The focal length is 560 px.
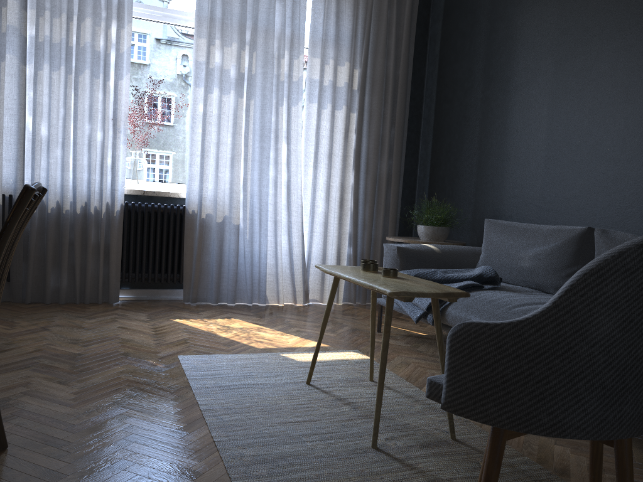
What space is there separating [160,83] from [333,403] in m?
3.17

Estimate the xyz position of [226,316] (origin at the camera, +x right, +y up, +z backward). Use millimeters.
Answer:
(-659, -463, -3860)

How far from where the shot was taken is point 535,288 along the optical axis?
10.2ft

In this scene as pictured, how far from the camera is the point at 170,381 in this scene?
243 cm

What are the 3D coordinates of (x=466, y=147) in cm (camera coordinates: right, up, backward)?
(114, 80, -439)

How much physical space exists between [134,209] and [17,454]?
2.60 m

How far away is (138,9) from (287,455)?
375 centimetres

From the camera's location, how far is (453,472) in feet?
5.70

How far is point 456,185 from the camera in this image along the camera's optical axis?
14.7 ft

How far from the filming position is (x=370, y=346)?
2.57 m

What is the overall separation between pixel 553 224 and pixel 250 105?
2.32m

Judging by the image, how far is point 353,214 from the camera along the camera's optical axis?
15.2 feet

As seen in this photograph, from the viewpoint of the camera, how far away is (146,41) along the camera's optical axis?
14.2 ft

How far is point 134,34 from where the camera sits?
4.29 meters

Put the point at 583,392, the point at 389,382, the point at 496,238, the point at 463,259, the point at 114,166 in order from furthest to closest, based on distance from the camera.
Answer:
the point at 114,166, the point at 463,259, the point at 496,238, the point at 389,382, the point at 583,392

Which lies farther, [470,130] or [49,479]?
[470,130]

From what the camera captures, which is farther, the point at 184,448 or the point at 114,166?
the point at 114,166

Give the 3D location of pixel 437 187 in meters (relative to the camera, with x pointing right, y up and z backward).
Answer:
(0.99, 0.53, -4.75)

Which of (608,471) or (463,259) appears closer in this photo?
(608,471)

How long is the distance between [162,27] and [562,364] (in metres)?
4.16

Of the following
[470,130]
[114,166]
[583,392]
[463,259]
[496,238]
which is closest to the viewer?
[583,392]

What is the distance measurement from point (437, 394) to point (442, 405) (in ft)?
0.19

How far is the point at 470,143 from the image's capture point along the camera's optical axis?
433cm
